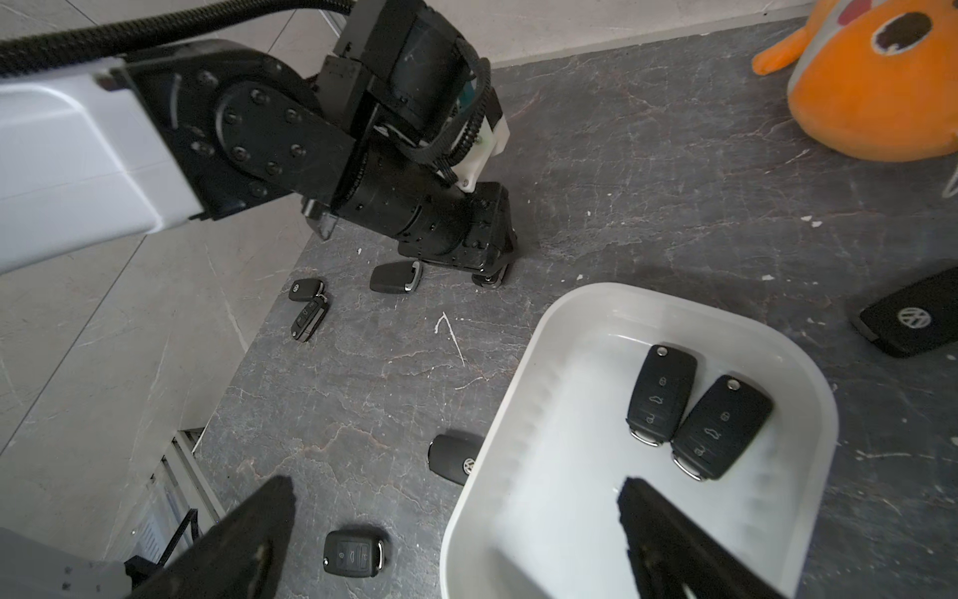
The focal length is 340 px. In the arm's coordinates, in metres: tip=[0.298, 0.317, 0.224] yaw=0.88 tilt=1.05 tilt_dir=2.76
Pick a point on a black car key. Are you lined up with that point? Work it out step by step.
Black car key: pixel (723, 423)
Going straight down, the gripper lands at: (588, 497)
Gap right in the picture ≈ 0.096 m
Gap up in the picture ≈ 0.041 m
Picture right, in the arm's axes = (cos(yaw), sin(yaw)) = (cos(0.88), sin(0.88)) = (0.637, 0.771)
Picture up, in the arm's axes = (-sin(yaw), cos(yaw)) = (-0.771, 0.637)
Move = gap right × picture right + gap up × picture up = 0.096 × (0.637, 0.771) + 0.041 × (-0.771, 0.637) = (0.030, 0.100) m
Goal = tip + move = (0.298, 0.317) + (0.030, 0.100) = (0.328, 0.417) m
Length of the move = √(0.030² + 0.100²) = 0.104 m
Lined up (within 0.02 m)? 0.104 ≥ 0.02, so no
